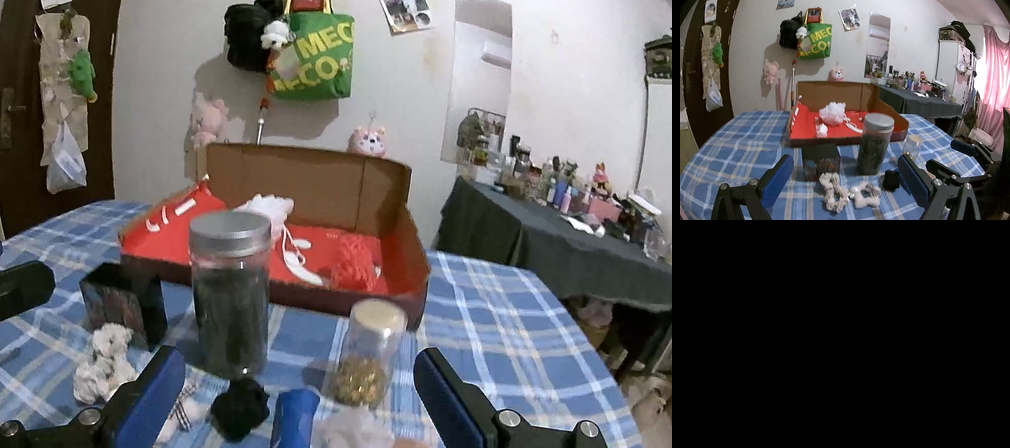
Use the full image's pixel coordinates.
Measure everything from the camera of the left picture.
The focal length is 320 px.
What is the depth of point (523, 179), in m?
1.000
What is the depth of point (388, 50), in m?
1.114
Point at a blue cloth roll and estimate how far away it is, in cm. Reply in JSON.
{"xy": [293, 433], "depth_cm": 18.8}
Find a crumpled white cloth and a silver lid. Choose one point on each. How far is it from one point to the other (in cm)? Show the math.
Crumpled white cloth: at (352, 441), depth ≈ 18.5 cm
Silver lid: at (230, 233), depth ≈ 19.3 cm
Offset across the image ≈ 15.6 cm
Depth offset = 19.3 - 18.5 = 0.8 cm
Straight-line distance = √(offset across the image² + depth offset²) = √(15.6² + 0.8²) = 15.6 cm
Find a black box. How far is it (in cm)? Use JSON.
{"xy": [125, 301], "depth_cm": 23.6}
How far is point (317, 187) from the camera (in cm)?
53.3
